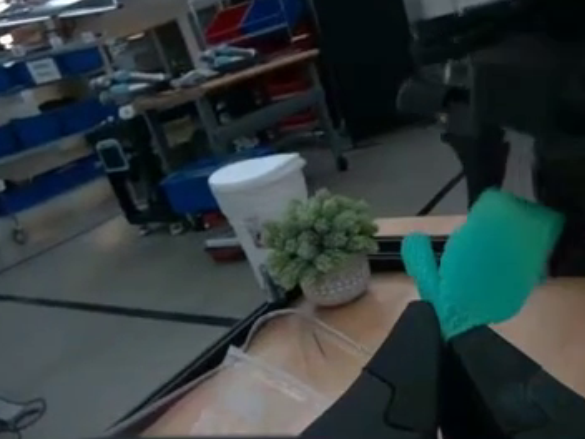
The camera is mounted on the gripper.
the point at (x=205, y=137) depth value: 3753 mm
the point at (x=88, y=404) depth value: 2340 mm
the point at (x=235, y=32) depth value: 4931 mm
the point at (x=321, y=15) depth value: 4572 mm
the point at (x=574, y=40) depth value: 244 mm
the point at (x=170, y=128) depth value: 3868 mm
